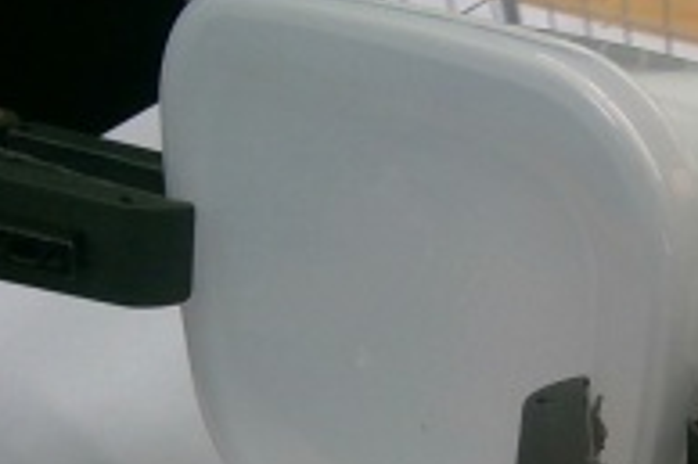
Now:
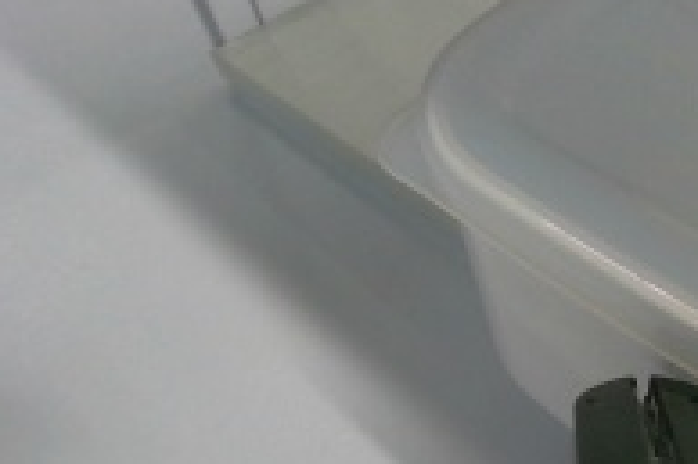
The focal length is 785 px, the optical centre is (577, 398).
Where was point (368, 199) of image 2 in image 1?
hidden
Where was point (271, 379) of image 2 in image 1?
hidden
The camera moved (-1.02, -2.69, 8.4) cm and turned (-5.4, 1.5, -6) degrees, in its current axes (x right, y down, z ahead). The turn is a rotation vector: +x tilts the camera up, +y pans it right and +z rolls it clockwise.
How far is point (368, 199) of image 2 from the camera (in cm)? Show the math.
In image 1: hidden, so can't triangulate
Depth: about 22.8 cm
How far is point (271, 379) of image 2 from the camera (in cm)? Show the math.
In image 1: hidden, so can't triangulate
Depth: about 19.4 cm
